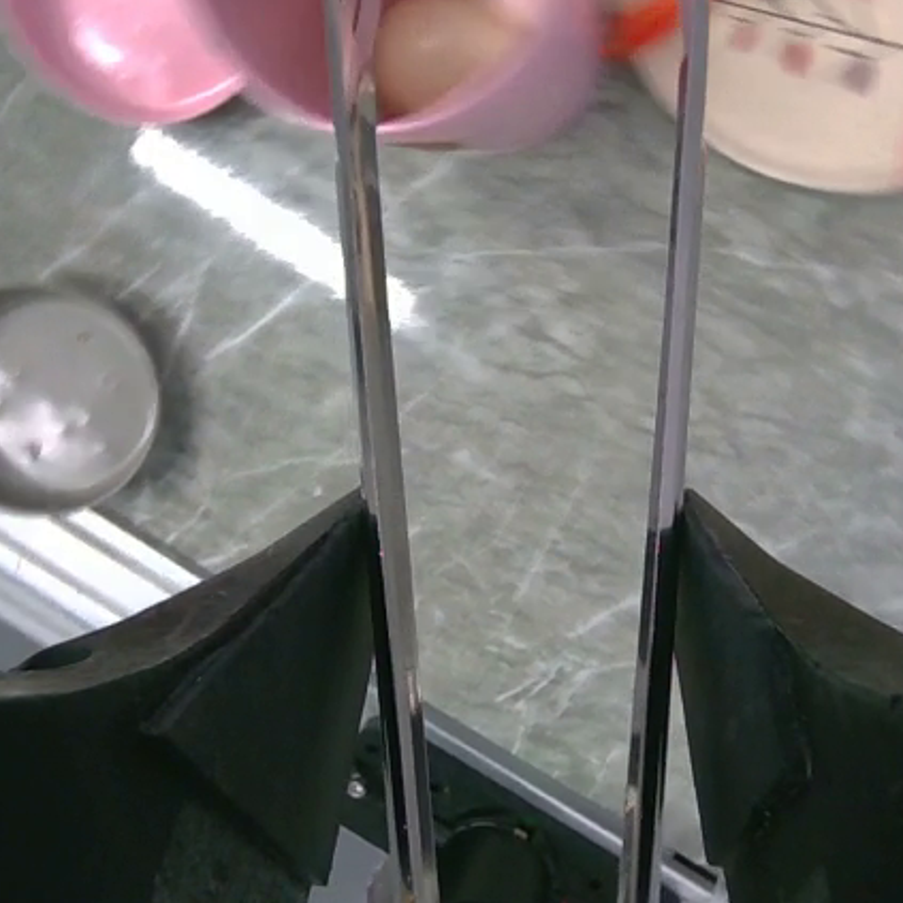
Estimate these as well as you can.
fingertip plane to the pale round plate at [882, 73]:
9.2 inches
required lateral move for the pale round plate at [882, 73]:
right
